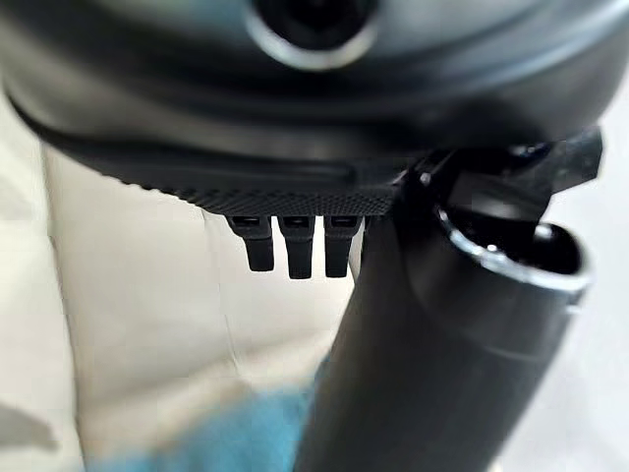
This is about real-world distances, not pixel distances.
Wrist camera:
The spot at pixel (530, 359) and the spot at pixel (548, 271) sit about 30mm from each other.
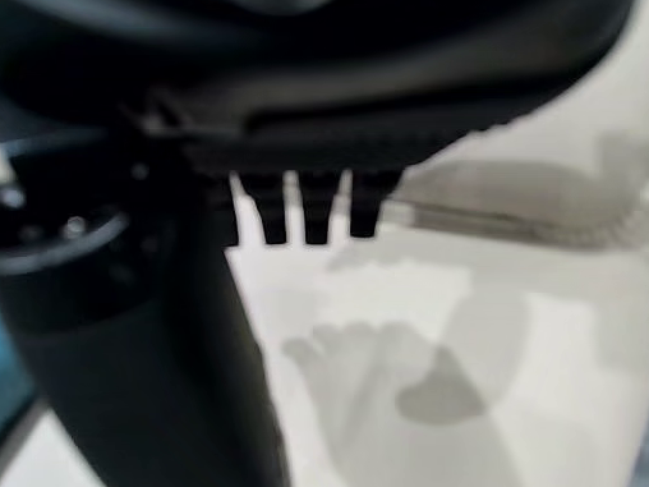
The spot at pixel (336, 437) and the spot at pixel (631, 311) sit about 163mm from each other.
